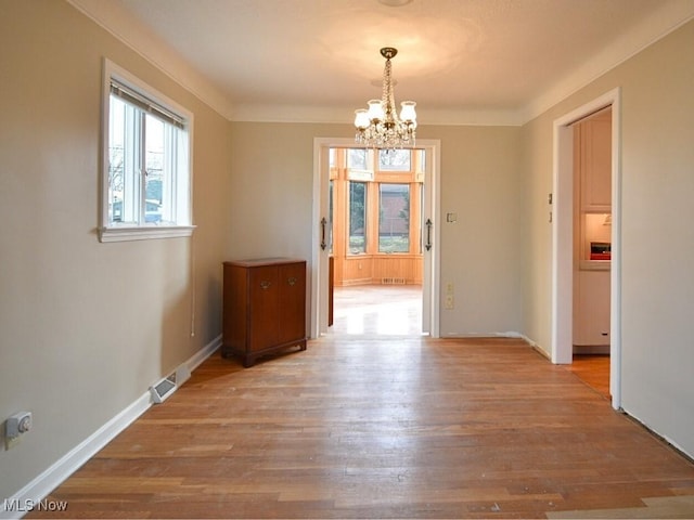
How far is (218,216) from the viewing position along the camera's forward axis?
416 cm

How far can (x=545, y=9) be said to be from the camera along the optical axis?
2381 mm

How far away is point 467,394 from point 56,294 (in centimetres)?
257

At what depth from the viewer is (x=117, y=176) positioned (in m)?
2.55

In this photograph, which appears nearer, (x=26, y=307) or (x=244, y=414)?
(x=26, y=307)

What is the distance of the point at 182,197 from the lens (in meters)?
3.35

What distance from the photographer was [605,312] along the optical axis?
155 inches

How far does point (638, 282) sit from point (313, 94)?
3.04 m

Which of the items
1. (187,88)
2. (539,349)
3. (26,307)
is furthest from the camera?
(539,349)

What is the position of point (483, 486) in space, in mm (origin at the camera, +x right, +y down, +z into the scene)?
(619, 1033, 1917)

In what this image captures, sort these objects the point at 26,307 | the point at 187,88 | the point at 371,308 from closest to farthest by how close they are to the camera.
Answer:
the point at 26,307 < the point at 187,88 < the point at 371,308

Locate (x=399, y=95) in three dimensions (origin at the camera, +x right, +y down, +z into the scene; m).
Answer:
(0.49, -1.54, 3.95)

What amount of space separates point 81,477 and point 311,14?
2.72 m

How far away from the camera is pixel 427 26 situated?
2588 mm

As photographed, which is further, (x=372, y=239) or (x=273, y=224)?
(x=372, y=239)

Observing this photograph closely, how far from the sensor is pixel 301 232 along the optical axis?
4.52 meters

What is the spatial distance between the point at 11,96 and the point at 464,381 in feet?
10.4

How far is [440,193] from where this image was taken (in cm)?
453

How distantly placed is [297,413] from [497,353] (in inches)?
86.3

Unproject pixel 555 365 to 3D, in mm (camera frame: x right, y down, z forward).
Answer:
(1829, 926, 3693)

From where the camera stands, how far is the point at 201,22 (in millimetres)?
2586

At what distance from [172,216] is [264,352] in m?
1.39
